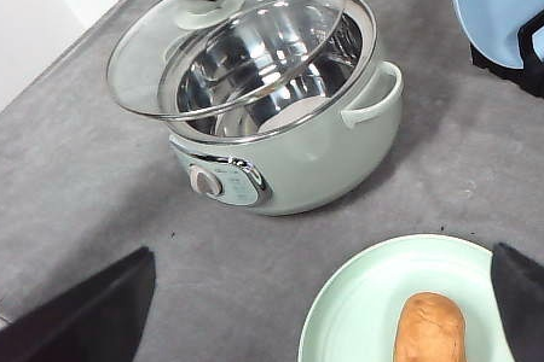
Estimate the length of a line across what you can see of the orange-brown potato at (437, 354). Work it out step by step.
True size ≈ 5.1 cm
Edges: (394, 354), (464, 354)
Size in pixels = 464 - 394 = 70 px
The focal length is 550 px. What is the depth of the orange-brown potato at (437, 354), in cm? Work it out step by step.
Depth = focal length × true size / size in pixels = 550 × 5.1 / 70 = 40.1 cm
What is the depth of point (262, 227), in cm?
58.4
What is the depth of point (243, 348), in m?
0.498
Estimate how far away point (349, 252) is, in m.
0.531
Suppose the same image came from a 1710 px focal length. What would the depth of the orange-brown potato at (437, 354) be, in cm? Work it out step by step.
Depth = focal length × true size / size in pixels = 1710 × 5.1 / 70 = 124.6 cm
